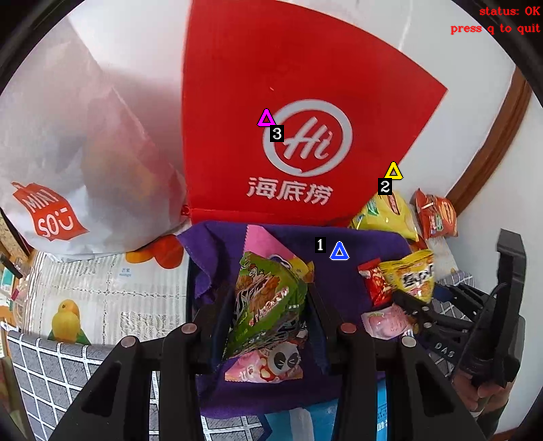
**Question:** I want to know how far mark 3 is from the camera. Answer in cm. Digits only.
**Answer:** 15.1

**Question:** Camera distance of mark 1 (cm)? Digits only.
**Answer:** 29.3

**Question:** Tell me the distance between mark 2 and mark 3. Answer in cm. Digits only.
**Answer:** 15.7

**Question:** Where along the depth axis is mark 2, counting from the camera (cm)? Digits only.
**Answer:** 20.2

